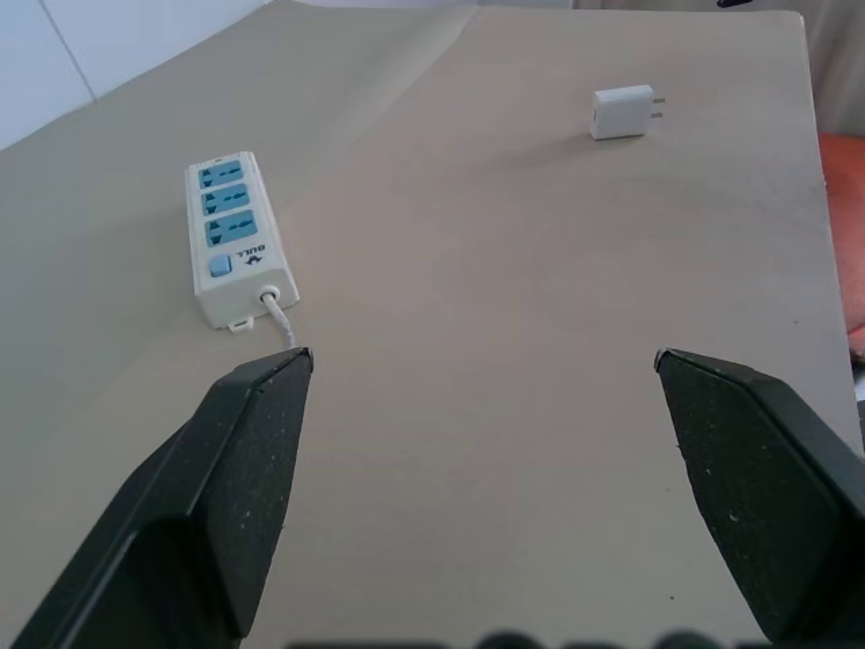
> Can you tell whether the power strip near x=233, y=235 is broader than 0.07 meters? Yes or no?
no
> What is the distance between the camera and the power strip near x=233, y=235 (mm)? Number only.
334
